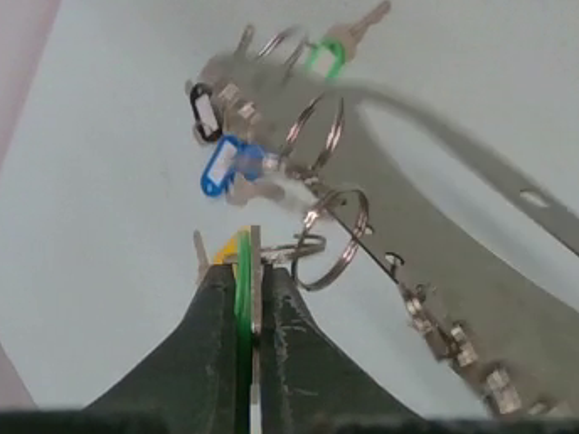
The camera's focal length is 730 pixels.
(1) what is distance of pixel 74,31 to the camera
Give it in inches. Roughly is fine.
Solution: 25
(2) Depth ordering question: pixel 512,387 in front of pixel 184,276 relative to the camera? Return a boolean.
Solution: True
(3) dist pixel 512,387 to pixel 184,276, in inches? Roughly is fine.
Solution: 10
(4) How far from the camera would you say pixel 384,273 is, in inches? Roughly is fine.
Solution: 17
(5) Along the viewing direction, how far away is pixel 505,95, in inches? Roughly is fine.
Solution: 15
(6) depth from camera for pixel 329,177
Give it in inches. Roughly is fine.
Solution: 18
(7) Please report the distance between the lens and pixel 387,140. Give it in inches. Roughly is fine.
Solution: 17
